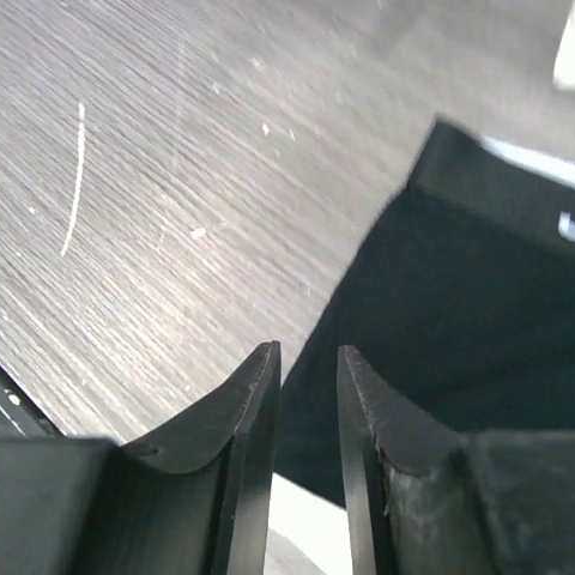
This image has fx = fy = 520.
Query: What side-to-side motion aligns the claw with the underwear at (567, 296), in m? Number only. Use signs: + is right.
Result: 0.102
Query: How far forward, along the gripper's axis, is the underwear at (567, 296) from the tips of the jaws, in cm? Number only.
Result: 4.7
